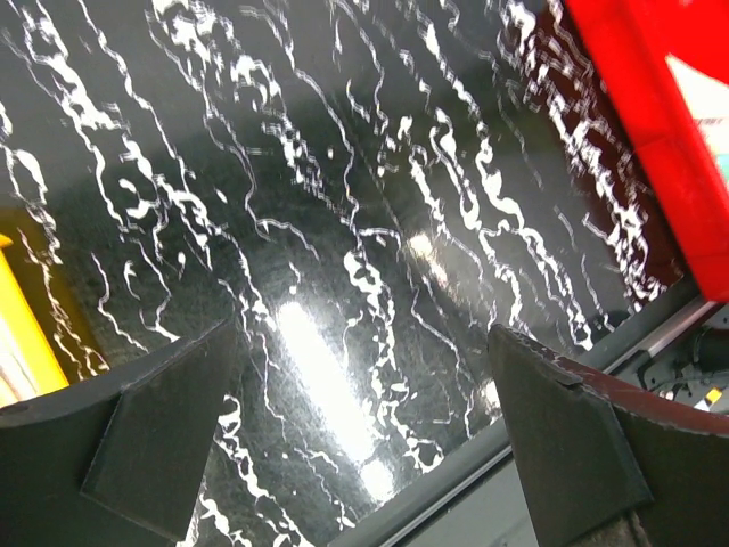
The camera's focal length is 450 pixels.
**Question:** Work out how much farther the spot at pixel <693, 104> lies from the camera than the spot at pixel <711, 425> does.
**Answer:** By about 40.0 centimeters.

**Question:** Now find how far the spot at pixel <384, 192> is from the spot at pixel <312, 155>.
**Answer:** Just about 7.2 centimeters.

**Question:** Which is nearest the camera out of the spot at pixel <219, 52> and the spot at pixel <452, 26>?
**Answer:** That's the spot at pixel <219, 52>.

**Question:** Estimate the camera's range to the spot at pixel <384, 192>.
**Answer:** It's roughly 40.8 centimeters from the lens.

